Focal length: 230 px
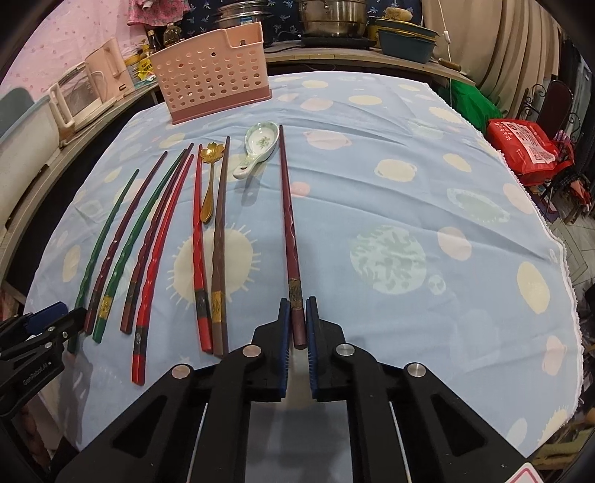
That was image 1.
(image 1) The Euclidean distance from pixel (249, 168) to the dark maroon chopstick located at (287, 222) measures 49 mm.
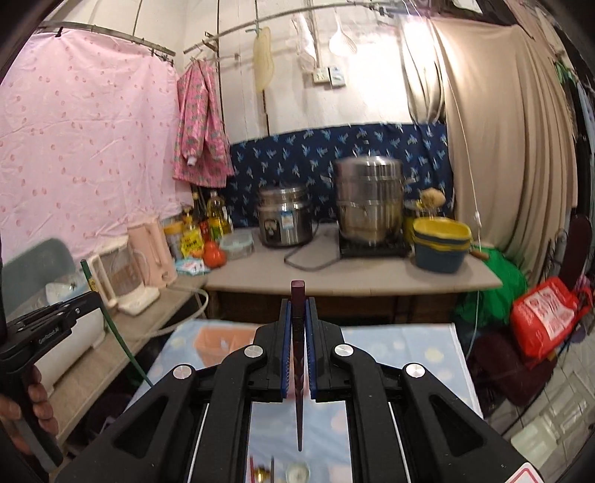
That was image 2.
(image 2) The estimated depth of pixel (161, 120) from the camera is 911 mm.
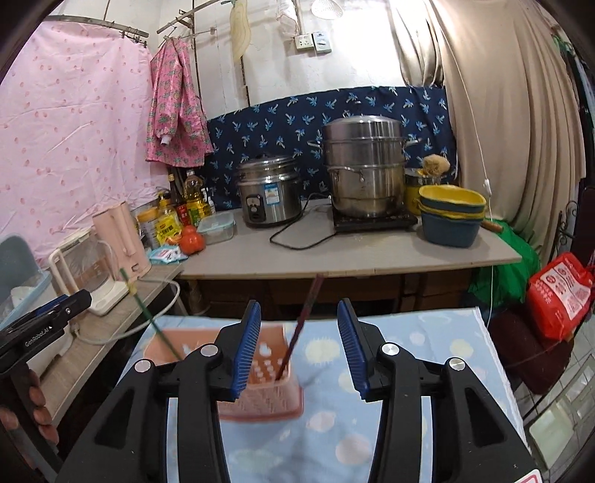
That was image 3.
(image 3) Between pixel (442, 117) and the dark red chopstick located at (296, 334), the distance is 1047 mm.
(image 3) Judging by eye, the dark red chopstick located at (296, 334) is 249 mm from the camera.
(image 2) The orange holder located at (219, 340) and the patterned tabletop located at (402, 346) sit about 399 mm from each other.
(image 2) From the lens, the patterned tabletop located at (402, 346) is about 465 mm away.
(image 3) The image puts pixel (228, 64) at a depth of 904 mm.
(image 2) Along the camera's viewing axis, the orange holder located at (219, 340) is 401 mm out.
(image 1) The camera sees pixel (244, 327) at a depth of 124 mm.
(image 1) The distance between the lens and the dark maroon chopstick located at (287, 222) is 163 mm.
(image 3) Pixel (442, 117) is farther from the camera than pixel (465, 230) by 222 mm.
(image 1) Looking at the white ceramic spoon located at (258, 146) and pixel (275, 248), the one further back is the white ceramic spoon located at (258, 146).
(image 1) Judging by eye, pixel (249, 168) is 159 mm from the camera.
